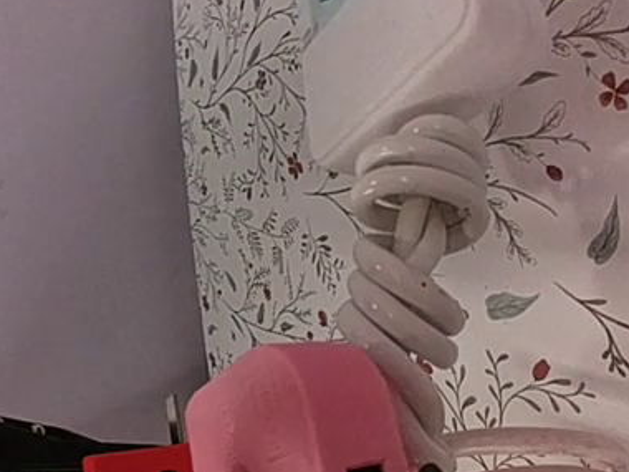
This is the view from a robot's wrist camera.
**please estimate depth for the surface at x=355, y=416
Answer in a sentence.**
The camera sees the surface at x=355, y=416 at a depth of 0.09 meters.

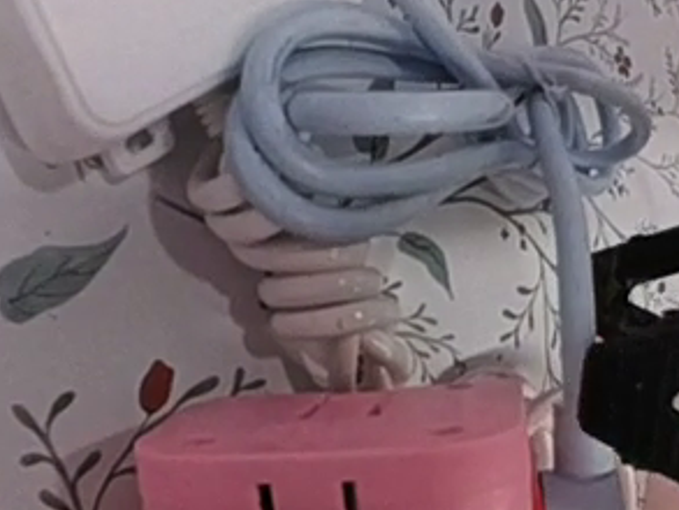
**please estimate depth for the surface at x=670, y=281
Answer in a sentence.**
The camera sees the surface at x=670, y=281 at a depth of 0.33 meters.

